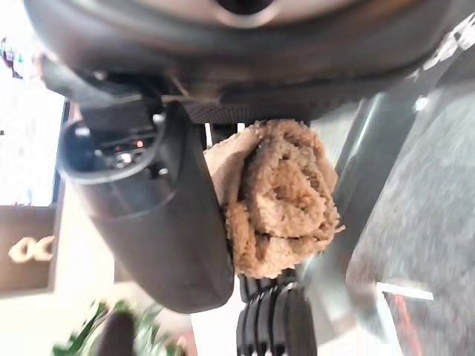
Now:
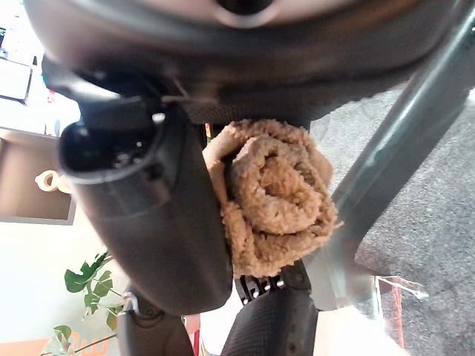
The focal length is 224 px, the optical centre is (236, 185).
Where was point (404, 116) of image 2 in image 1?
[357, 153]
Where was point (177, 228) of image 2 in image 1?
on the gripper
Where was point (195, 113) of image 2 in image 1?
on the gripper
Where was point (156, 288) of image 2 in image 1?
on the gripper
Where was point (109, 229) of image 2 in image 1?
on the gripper
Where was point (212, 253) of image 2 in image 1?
on the gripper
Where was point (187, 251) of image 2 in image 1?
on the gripper
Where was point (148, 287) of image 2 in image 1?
on the gripper
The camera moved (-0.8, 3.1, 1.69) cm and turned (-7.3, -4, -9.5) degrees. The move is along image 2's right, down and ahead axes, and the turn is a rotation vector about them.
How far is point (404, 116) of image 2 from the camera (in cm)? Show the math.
Match in image 1: (357, 153)
Lens distortion: small
Corrected for the turn = (357, 153) rotated by (7.3, 4, 9.5) degrees = (387, 145)
Disparity in y = 145 - 116 = 29 px
Pixels from centre = 145 - 185 = -40 px
Depth = (focal length * move down - pixels from centre * move ahead) / disparity = (224 * 3.1 - (-40) * 1.69) / 29 = (694.4 - (-67.6)) / 29 = 762 / 29 = 26.3 cm
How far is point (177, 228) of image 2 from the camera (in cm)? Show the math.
Match in image 1: it moves with the camera, so can't triangulate
Depth: about 6.7 cm
